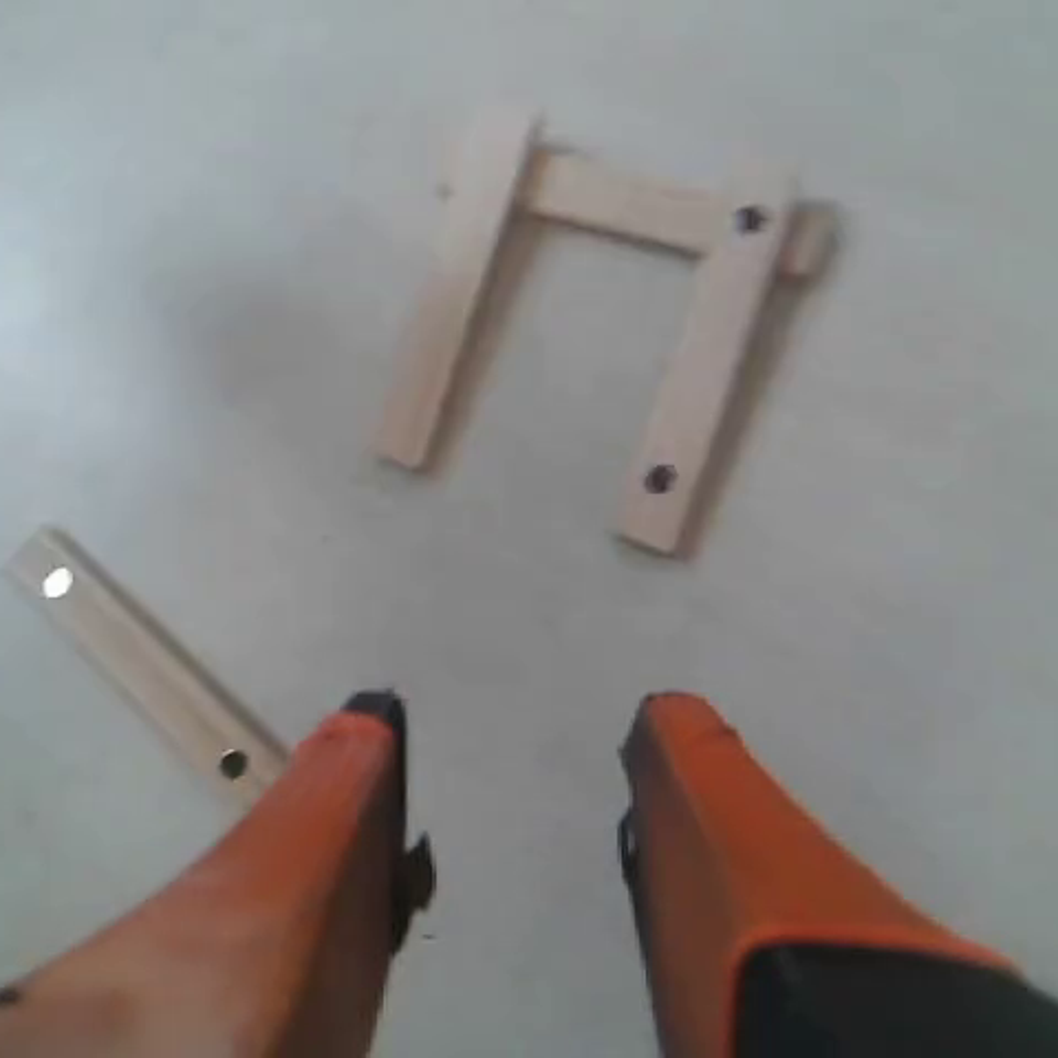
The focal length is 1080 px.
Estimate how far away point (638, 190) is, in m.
0.304
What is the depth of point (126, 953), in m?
0.068
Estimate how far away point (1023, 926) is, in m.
0.247
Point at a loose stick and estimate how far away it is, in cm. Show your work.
Position in the image: (139, 662)
Endpoints: (120, 690), (172, 636)
Size in the image = √((172 − 120)² + (690 − 636)²) = 75 px
Physical size ≈ 2.0 cm
Distance from the camera = focal length × physical size / size in the image = 1080 × 2.0 / 75 = 28.8 cm
